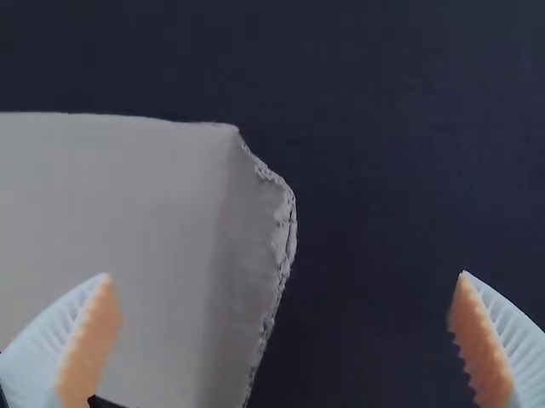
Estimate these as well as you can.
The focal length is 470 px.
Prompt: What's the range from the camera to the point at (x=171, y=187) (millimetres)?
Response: 188 mm

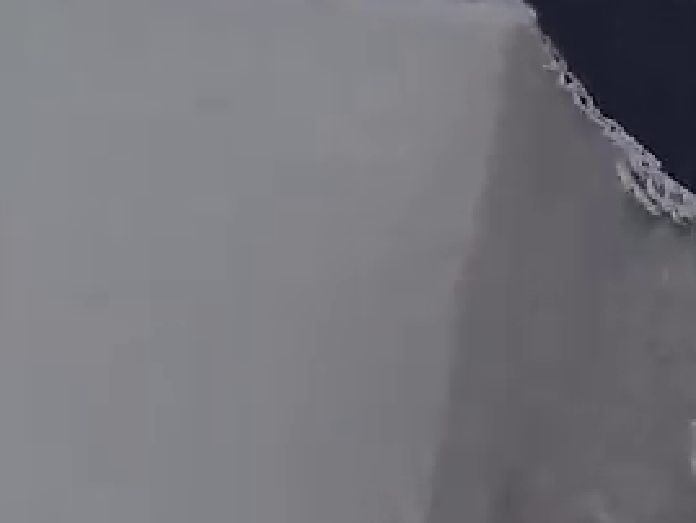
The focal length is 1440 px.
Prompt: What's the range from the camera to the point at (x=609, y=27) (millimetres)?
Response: 297 mm

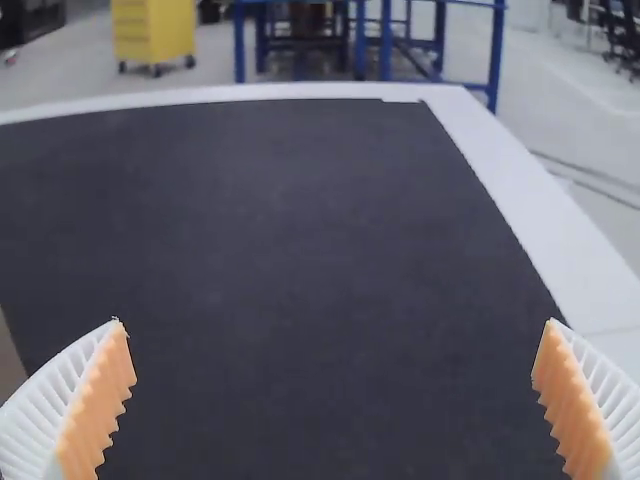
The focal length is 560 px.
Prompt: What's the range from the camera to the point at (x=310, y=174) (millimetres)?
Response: 669 mm

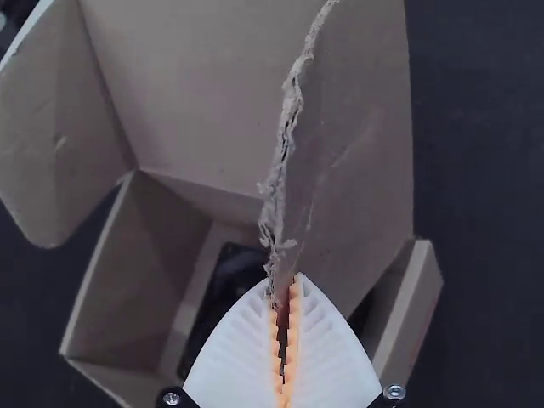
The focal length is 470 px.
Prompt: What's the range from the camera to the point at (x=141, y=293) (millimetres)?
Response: 287 mm

